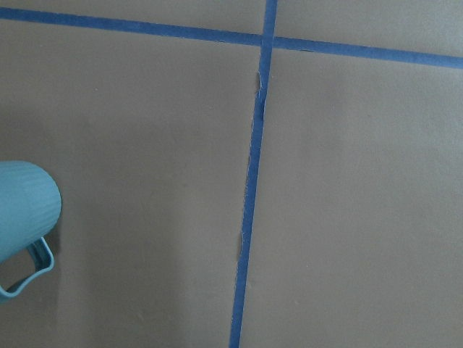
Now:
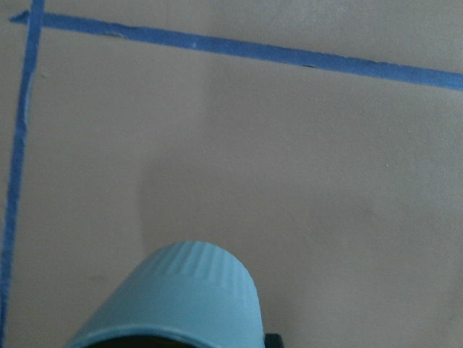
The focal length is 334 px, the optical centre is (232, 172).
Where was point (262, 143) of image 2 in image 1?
[6, 77]
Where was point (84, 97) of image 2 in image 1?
out of view
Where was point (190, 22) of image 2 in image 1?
out of view
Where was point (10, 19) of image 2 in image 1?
out of view
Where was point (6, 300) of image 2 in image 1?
out of view
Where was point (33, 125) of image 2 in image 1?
out of view
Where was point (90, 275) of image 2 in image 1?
out of view
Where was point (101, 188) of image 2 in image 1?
out of view
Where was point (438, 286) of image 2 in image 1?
[141, 173]
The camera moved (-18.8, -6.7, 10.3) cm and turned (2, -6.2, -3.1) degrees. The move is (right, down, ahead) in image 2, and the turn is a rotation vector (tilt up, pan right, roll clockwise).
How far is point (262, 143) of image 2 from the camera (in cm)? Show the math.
Same point in image 1: (6, 77)
Lens distortion: small
With the camera's turn undone = (6, 77) rotated by (-2, 6.2, 3.1) degrees = (62, 85)
Parallax in x = 62 - 262 = -200 px
Pixels from centre = 62 - 232 = -170 px
Depth = (focal length × move right - pixels from centre × move ahead) / parallax = (334 × (-18.8) - (-170) × 10.3) / (-200) = (-6279.2 - (-1751)) / (-200) = -4528.2 / (-200) = 22.6 cm
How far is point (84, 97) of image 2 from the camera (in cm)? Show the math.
Same point in image 1: out of view, so can't triangulate
Depth by eye ≈ 23.2 cm
